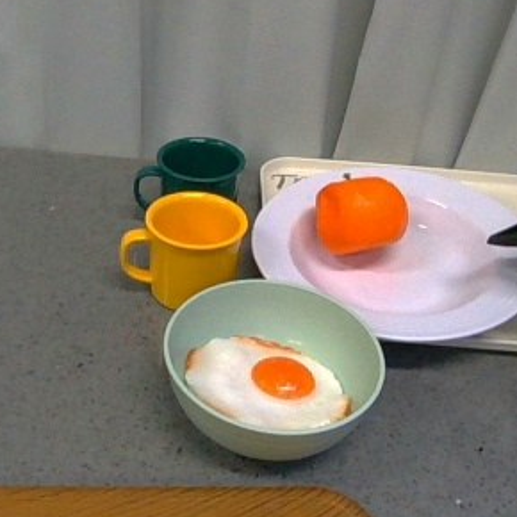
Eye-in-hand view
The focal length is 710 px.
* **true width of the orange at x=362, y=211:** 2.8 in
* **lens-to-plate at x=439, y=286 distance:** 23.3 in
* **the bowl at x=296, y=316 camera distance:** 19.3 in
